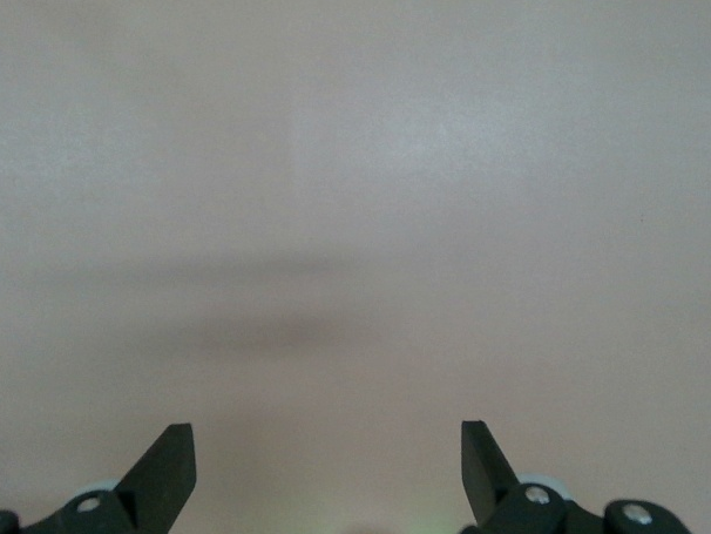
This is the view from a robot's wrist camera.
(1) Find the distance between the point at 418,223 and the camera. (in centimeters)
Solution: 63 cm
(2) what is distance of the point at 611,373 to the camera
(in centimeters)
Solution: 65 cm
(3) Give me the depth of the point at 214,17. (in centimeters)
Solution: 59 cm
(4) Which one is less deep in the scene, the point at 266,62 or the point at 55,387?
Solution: the point at 266,62
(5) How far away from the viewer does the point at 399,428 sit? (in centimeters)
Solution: 68 cm
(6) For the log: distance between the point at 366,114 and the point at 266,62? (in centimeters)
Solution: 15 cm
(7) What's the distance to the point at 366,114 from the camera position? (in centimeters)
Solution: 60 cm
